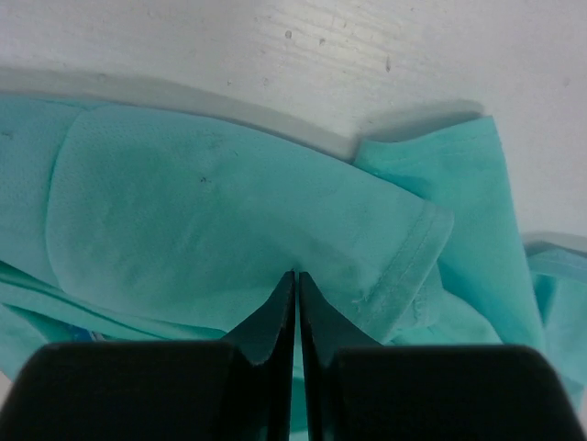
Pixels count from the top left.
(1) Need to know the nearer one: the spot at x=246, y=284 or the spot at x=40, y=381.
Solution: the spot at x=40, y=381
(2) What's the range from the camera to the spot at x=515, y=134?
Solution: about 17.9 centimetres
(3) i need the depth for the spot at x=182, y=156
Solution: about 13.3 centimetres
